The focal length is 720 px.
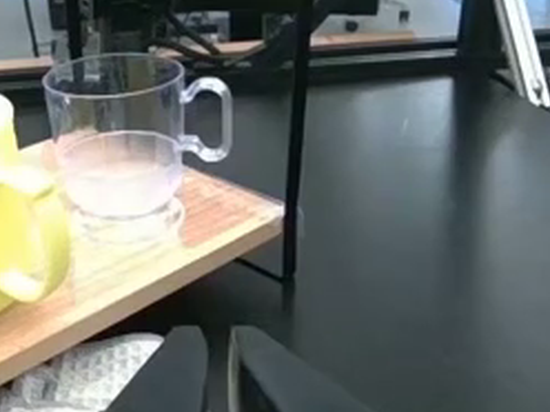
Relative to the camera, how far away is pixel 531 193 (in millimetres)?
547

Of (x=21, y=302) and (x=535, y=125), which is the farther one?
(x=535, y=125)

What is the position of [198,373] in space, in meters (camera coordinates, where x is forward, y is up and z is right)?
(0.086, -0.020, -0.009)

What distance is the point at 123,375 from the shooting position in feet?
1.069

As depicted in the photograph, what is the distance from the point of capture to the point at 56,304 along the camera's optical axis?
13.07 inches

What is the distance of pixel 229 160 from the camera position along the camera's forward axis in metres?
0.590

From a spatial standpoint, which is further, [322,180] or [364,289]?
[322,180]

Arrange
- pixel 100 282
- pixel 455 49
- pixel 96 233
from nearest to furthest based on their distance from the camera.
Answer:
pixel 100 282 → pixel 96 233 → pixel 455 49

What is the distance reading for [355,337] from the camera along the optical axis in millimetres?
391

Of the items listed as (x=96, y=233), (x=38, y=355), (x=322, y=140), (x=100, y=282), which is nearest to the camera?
(x=38, y=355)

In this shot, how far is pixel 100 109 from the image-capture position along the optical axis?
1.176 feet

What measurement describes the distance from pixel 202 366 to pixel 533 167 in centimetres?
53.8

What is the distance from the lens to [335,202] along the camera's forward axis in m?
0.528

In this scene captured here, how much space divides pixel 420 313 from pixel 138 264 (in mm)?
158

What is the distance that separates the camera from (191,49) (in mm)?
807

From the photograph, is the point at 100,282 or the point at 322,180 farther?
the point at 322,180

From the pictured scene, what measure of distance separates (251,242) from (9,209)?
6.06 inches

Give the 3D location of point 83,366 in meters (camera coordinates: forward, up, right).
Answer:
(0.331, -0.077, -0.092)

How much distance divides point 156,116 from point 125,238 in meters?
0.071

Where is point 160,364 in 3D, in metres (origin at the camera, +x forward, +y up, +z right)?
(0.087, -0.020, -0.014)

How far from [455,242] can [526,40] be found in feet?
1.164

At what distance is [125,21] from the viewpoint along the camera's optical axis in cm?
71.4

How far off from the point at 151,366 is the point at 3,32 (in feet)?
11.746
